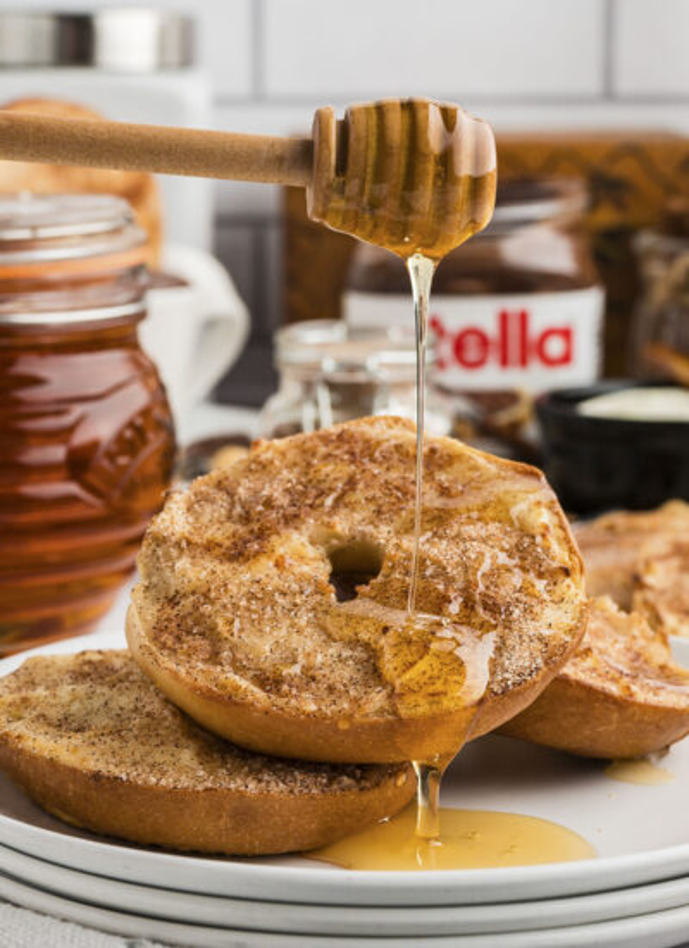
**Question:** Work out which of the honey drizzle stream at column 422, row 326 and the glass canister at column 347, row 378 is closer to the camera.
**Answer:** The honey drizzle stream.

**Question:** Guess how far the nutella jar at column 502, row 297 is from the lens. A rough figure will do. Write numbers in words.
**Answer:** Eighty-three centimetres.

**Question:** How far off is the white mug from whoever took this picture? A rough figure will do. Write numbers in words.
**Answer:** Seventy-seven centimetres.

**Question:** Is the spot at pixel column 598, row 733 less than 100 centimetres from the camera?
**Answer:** Yes.

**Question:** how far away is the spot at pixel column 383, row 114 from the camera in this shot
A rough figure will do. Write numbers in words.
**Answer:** Forty-eight centimetres.

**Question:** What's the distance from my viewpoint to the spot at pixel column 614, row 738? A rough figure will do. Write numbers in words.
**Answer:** Fifty-one centimetres.

